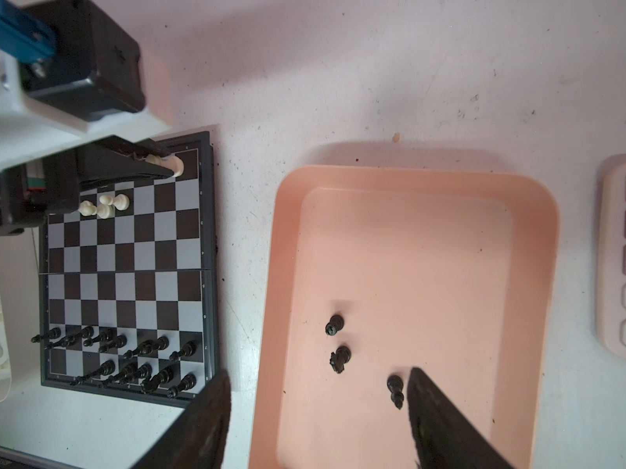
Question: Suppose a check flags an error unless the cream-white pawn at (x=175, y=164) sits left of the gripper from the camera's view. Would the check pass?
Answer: Yes.

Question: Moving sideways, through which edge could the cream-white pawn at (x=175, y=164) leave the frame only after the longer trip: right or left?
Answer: Right.

